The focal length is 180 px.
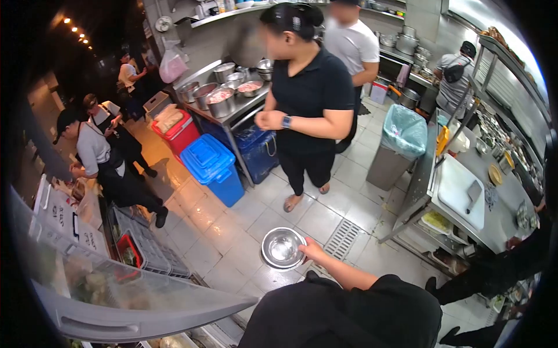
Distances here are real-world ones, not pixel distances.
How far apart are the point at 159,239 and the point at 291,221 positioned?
1.41 metres

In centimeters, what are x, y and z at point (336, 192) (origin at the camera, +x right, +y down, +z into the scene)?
(56.8, 18.9, 171.7)

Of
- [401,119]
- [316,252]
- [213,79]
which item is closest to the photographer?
[316,252]

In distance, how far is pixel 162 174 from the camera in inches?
83.47

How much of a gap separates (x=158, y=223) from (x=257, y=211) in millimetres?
1143

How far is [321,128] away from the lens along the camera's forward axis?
2.159ft

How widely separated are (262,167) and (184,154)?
2.315 feet

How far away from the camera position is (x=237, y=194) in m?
1.59

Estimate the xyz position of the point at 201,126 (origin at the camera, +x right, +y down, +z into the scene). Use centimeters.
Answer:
(-80.8, -49.5, 169.1)

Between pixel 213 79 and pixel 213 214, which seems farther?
pixel 213 214

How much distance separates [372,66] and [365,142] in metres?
1.21

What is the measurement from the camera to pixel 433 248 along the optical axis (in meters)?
0.86

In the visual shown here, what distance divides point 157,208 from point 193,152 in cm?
104.6

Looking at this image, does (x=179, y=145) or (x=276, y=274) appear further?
(x=179, y=145)

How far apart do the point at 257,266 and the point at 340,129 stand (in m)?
1.25

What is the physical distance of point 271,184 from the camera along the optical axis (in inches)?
70.21

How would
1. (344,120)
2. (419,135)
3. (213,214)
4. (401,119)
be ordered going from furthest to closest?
(213,214)
(401,119)
(419,135)
(344,120)

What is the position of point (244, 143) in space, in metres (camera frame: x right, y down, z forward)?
(-0.262, -0.230, 1.322)

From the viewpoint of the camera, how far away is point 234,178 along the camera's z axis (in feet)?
4.76

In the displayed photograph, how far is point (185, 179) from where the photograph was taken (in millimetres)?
2011

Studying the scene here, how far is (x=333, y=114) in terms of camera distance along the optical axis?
2.084 feet

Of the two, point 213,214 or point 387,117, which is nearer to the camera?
point 387,117

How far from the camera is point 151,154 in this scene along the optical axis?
228.3 centimetres
